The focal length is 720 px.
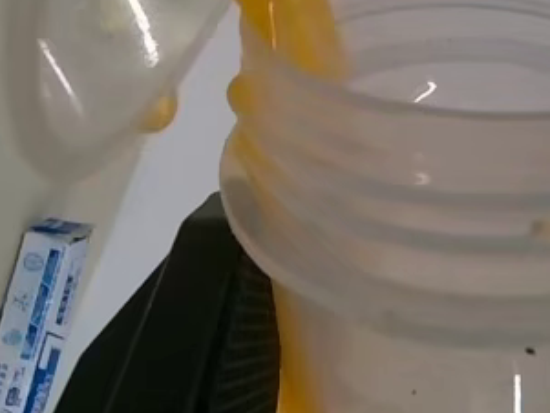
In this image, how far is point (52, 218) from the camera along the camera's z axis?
556mm

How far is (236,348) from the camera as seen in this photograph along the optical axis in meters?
0.069

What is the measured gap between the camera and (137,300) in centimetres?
7.3

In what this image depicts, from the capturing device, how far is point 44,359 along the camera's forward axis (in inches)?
21.38

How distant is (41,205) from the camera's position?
522 mm

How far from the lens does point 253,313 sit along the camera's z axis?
7.4 centimetres
